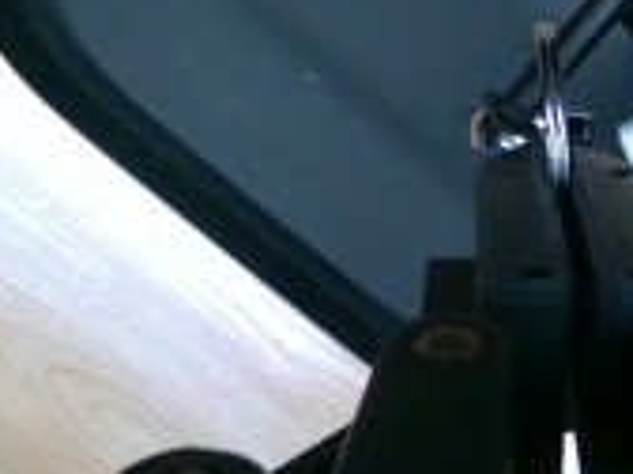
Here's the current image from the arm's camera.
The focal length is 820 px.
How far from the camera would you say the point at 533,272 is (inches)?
3.1
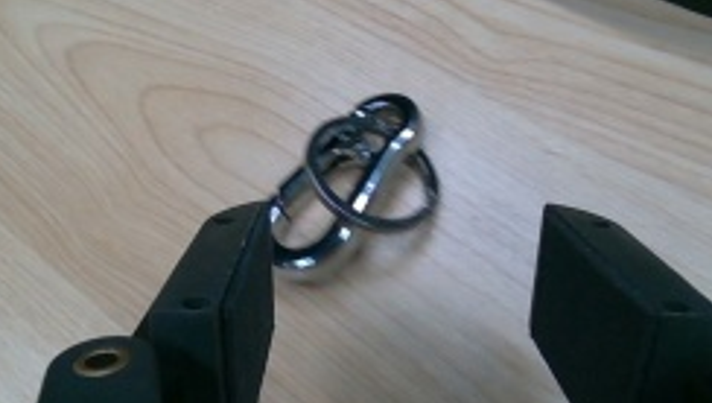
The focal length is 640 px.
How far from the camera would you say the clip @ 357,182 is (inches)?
5.2
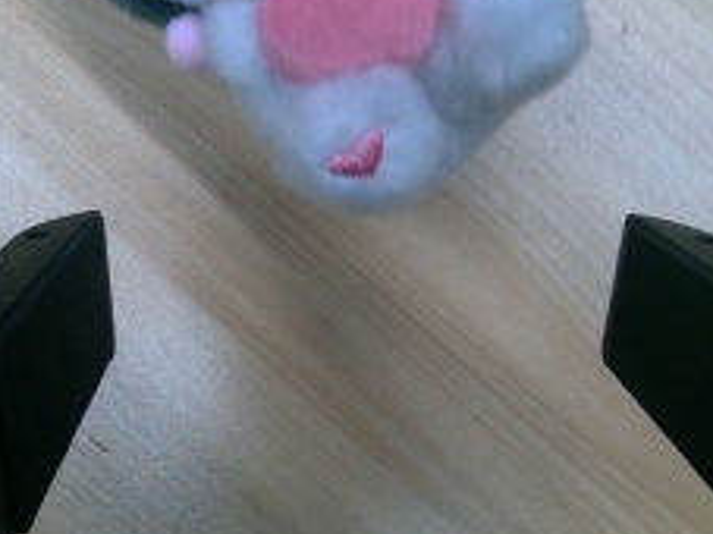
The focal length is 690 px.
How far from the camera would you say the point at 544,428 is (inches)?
6.0
